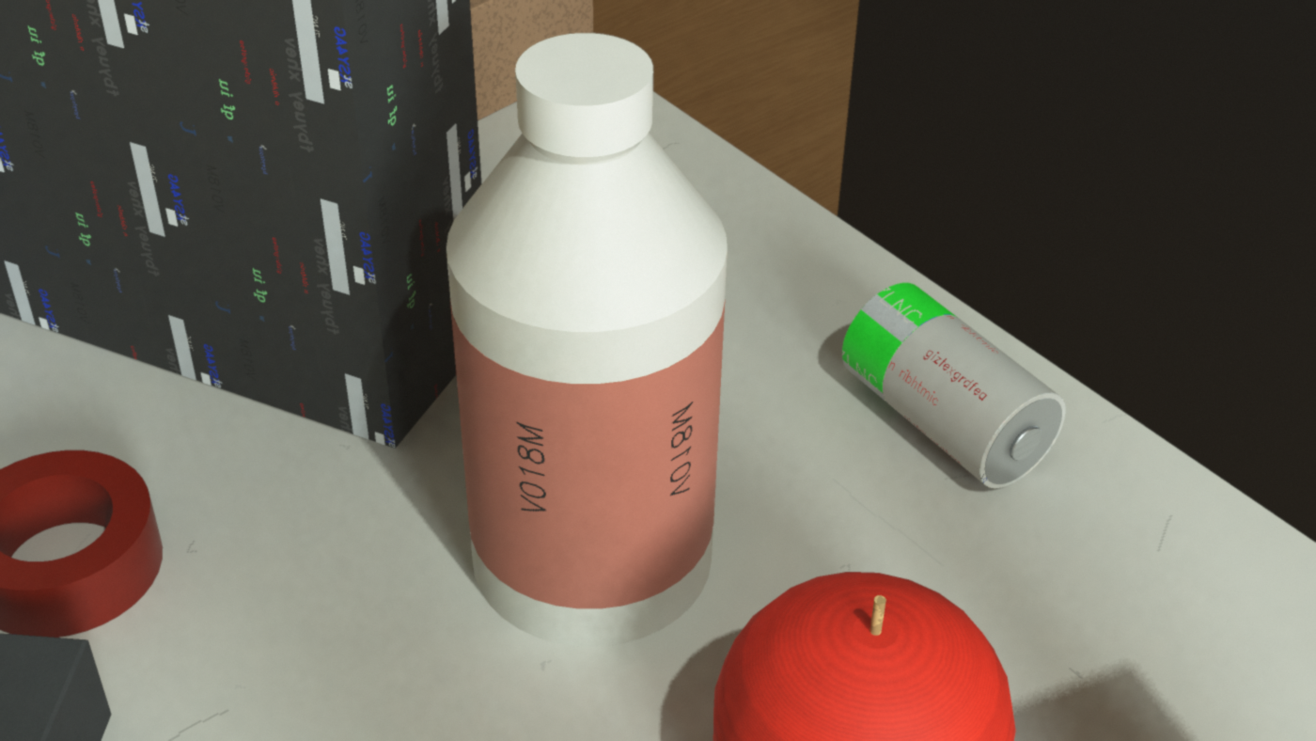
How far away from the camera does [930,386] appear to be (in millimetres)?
495

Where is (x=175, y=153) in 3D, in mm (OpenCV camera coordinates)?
(-131, -59, 470)

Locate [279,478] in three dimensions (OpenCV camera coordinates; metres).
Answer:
(-0.109, 0.031, 0.500)

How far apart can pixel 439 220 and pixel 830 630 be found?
0.181 m

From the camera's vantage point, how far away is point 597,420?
401mm

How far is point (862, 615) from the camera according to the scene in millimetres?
381

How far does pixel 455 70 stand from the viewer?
0.475m

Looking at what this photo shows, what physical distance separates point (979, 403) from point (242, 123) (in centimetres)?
21.4

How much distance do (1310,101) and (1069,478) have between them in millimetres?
276

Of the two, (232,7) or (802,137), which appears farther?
(802,137)

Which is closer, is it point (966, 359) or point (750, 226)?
point (966, 359)

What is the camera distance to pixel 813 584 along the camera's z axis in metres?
0.396

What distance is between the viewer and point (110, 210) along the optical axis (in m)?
0.497

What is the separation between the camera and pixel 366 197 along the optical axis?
449 millimetres

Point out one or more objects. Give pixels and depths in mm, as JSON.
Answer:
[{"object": "battery", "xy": [953, 385], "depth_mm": 491}]

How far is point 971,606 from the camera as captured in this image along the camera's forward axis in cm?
46.7

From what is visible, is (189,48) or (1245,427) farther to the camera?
(1245,427)

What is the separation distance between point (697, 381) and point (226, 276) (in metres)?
0.159
